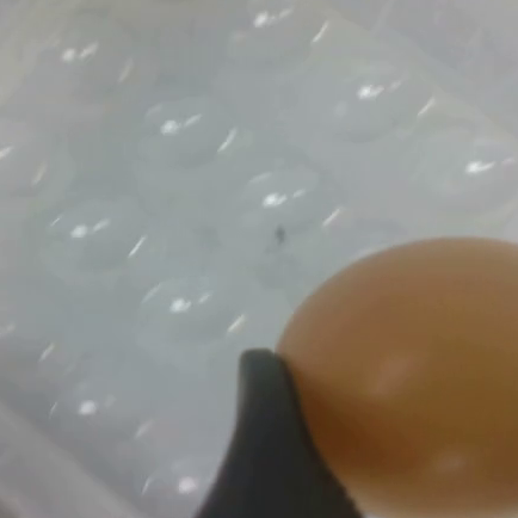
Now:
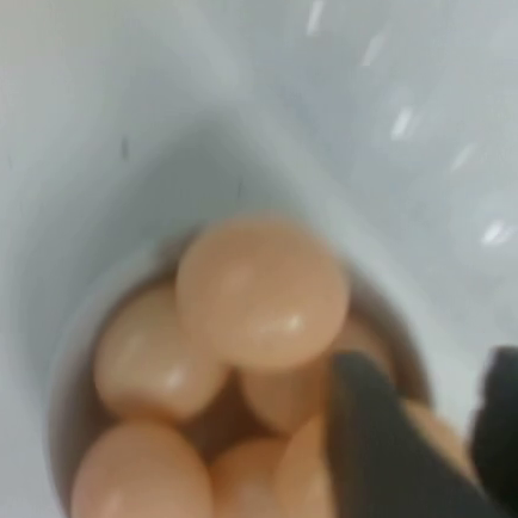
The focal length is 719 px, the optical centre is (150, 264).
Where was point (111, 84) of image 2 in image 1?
out of view
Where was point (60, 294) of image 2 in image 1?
out of view
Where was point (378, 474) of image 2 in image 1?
on the gripper
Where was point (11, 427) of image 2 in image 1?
out of view
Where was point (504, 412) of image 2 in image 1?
on the gripper
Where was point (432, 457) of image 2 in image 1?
on the gripper
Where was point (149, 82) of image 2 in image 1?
out of view
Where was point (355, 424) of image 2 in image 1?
on the gripper
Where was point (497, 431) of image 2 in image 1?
on the gripper
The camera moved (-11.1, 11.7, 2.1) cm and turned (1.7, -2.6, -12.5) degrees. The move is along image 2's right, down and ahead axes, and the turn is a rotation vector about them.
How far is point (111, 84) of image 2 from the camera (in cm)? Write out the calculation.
In image 1: out of view, so can't triangulate
Estimated depth ≈ 28.1 cm
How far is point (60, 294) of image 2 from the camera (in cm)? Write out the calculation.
In image 1: out of view, so can't triangulate
Estimated depth ≈ 27.9 cm
